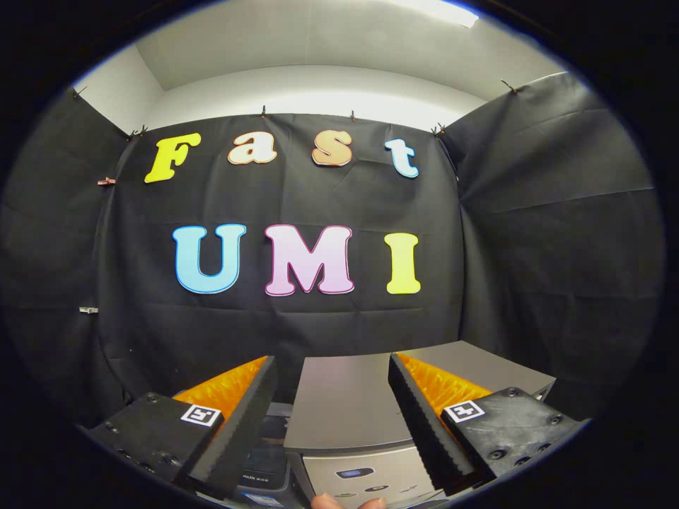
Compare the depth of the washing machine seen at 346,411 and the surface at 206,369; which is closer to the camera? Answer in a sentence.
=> Between the washing machine seen at 346,411 and the surface at 206,369, the one closer to the camera is the washing machine seen at 346,411.
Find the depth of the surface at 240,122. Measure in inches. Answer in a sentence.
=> Looking through the camera, the surface at 240,122 is about 39.3 inches away.
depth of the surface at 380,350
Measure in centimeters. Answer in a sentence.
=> Looking through the camera, the surface at 380,350 is about 91.7 centimeters away.
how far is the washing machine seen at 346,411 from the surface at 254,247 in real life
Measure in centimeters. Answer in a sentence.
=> The distance separating the surface at 254,247 and the washing machine seen at 346,411 is roughly 80.7 centimeters.
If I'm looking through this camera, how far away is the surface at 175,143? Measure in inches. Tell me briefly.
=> The surface at 175,143 is at a depth of 35.1 inches.
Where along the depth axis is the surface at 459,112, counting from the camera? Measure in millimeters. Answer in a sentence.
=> The surface at 459,112 has a depth from the camera of 1317 millimeters.
